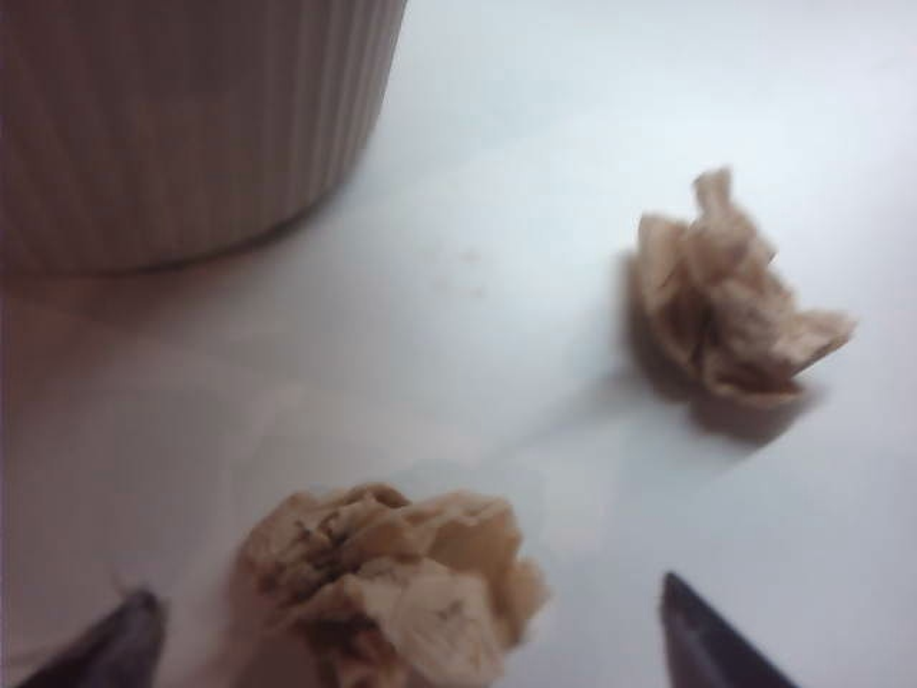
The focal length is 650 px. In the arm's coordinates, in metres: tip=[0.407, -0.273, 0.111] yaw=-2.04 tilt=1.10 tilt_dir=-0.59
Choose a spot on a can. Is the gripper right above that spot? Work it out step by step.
Can: at (188, 113)
Going straight down, the gripper lands at: (381, 639)
Error right in the image: about -0.053 m
Error up in the image: about 0.096 m
Image right, in the arm's axes = (cos(yaw), sin(yaw)) = (cos(-2.04), sin(-2.04)) = (-0.452, -0.892)
Image up, in the arm's axes = (-sin(yaw), cos(yaw)) = (0.892, -0.452)
Move = error right * image right + error up * image up = -0.053 * (-0.452, -0.892) + 0.096 * (0.892, -0.452) = (0.110, 0.004) m
Goal = tip + move = (0.407, -0.273) + (0.110, 0.004) = (0.517, -0.269) m
Distance to move = sqrt(0.110^2 + 0.004^2) = 0.110 m
Lined up (within 0.02 m)? 0.110 >= 0.02, so no
